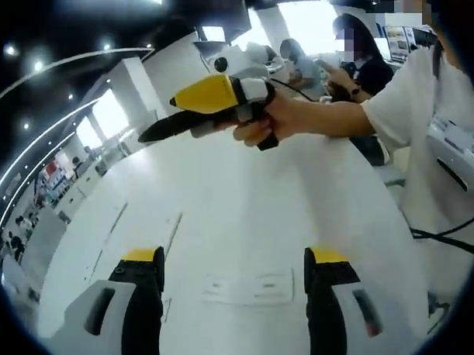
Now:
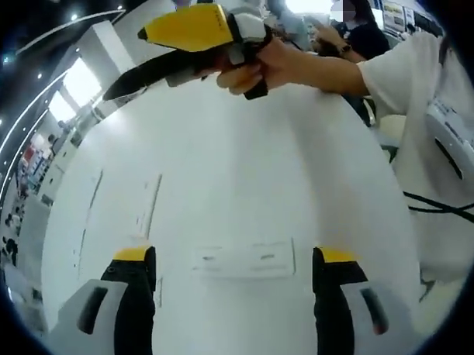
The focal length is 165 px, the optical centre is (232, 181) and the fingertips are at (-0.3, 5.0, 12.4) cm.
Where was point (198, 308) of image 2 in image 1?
[202, 328]
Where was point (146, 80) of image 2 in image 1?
[174, 129]
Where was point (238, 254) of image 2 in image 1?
[244, 283]
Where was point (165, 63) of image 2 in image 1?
[189, 116]
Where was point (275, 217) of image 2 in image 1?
[279, 251]
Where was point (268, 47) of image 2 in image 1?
[272, 104]
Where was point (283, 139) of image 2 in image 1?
[291, 183]
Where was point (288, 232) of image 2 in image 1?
[290, 263]
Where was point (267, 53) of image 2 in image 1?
[271, 109]
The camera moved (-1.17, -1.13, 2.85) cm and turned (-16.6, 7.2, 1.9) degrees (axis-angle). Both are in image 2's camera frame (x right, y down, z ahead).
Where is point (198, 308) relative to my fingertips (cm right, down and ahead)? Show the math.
In image 1: (202, 328)
Lens distortion: too large to triangulate
Depth by eye ≈ 13.2 cm
Right of the camera ≈ -3.6 cm
Down from the camera ≈ 13.4 cm
From the fingertips = (right, down, depth) - fingertips = (-3.6, 13.4, 13.2) - (-0.3, 5.0, 12.4) = (-3.3, 8.4, 0.8) cm
Would closing now pinch that exact spot? no
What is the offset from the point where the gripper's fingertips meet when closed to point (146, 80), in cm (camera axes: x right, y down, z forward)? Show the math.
In image 1: (174, 129)
Lens distortion: too large to triangulate
Depth by eye ≈ 13.4 cm
Right of the camera ≈ -9.3 cm
Down from the camera ≈ -10.8 cm
From the fingertips = (right, down, depth) - fingertips = (-9.3, -10.8, 13.4) - (-0.3, 5.0, 12.4) = (-9.0, -15.8, 1.0) cm
Would closing now pinch that exact spot? no
